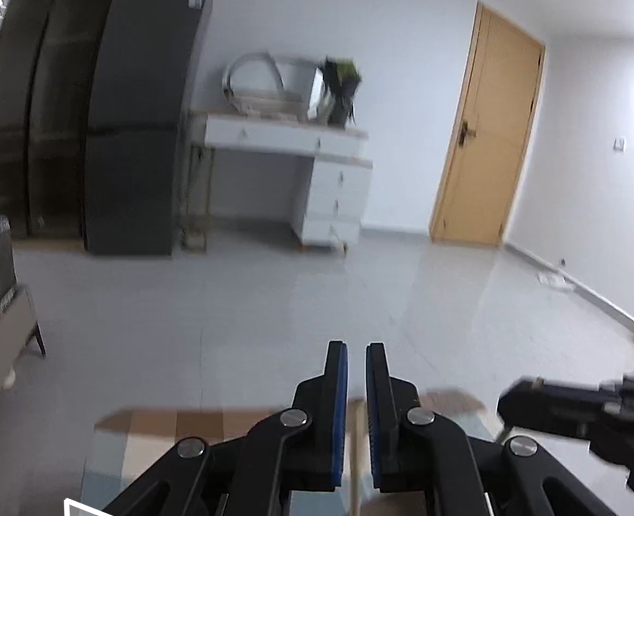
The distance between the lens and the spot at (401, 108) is 2.14 metres.
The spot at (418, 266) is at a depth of 2.07 metres.
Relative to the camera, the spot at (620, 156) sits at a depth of 1.66 metres.
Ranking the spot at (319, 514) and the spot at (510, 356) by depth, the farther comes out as the spot at (510, 356).
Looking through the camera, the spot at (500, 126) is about 2.39 metres away.
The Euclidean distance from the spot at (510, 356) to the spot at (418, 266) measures 0.95 metres.
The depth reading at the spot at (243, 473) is 0.07 metres.
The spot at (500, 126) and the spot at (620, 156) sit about 1.10 metres from each other.
